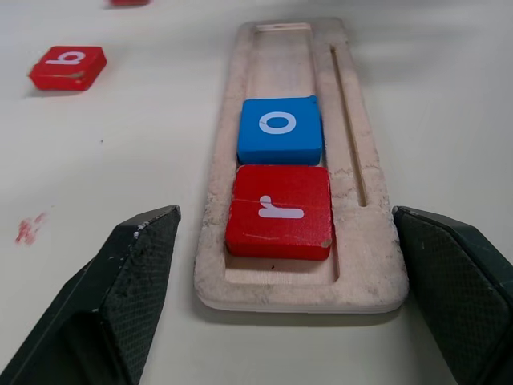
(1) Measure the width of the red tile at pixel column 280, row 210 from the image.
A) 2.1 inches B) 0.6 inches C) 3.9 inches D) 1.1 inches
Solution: D
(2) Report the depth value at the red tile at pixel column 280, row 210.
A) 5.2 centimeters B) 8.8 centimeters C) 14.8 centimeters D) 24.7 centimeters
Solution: B
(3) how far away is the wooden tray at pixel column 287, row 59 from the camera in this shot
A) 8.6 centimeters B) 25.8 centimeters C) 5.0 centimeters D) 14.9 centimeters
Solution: D
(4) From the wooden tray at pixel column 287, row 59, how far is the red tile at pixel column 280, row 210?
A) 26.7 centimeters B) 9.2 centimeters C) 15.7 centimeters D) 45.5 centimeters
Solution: B
